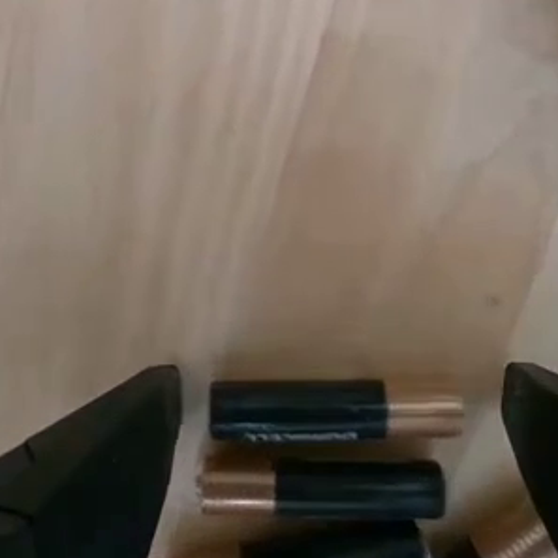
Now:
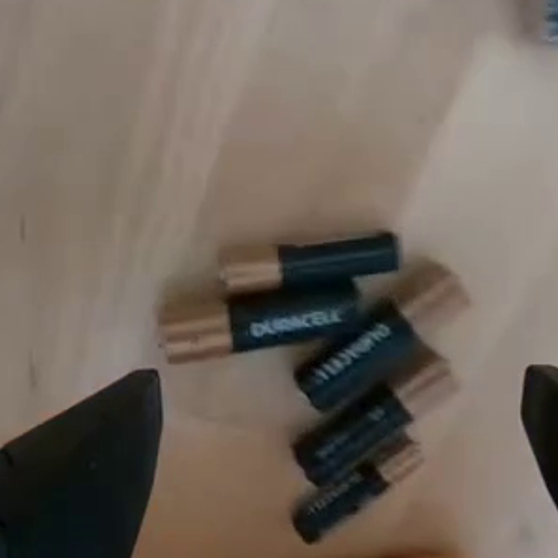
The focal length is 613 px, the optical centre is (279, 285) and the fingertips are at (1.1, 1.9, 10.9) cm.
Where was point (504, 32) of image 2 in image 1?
out of view
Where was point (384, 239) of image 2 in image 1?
[425, 468]
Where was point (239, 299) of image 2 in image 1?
[256, 555]
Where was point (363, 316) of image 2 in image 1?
out of view
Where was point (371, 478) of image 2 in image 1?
out of view
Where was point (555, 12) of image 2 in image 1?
out of view
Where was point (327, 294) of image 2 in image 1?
[375, 548]
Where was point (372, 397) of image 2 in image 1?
out of view
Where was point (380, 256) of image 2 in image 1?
[423, 491]
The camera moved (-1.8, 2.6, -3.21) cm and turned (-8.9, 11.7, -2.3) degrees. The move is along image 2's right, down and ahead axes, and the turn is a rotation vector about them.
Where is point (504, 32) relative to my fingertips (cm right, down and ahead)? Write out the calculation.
Same point in image 1: out of view, so can't triangulate
Depth ≈ 13.8 cm
Right of the camera = (x − centre x) × depth / focal length = (504 − 279) × 13.8 / 613 = 5.1 cm
Down from the camera = (y − centre y) × depth / focal length = (32 − 285) × 13.8 / 613 = -5.7 cm
From the fingertips = (right, down, depth) − fingertips = (5.1, -5.7, 13.8) − (1.1, 1.9, 10.9) = (4.0, -7.6, 2.9) cm
Would the fingertips close on that exact spot? no
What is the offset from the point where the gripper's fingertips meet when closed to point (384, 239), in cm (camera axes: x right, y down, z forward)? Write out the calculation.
Same point in image 1: (425, 468)
Lens distortion: small
Corrected for the turn = (425, 468) rotated by (8.9, -11.7, 2.3) degrees = (289, 367)
Disparity in y = 367 − 239 = 128 px
Pixels from centre = 367 − 285 = 82 px
Depth = (focal length × move down − pixels from centre × move ahead) / disparity = (613 × 2.6 − 82 × (-3.21)) / 128 = (1593.8 − (-263.22)) / 128 = 1857.02 / 128 = 14.5 cm
Right of the camera = (x − centre x) × depth / focal length = (384 − 279) × 14.5 / 613 = 2.5 cm
Down from the camera = (y − centre y) × depth / focal length = (239 − 285) × 14.5 / 613 = -1.1 cm
From the fingertips = (right, down, depth) − fingertips = (2.5, -1.1, 14.5) − (1.1, 1.9, 10.9) = (1.4, -3.0, 3.6) cm
Would the fingertips close on that exact spot? no
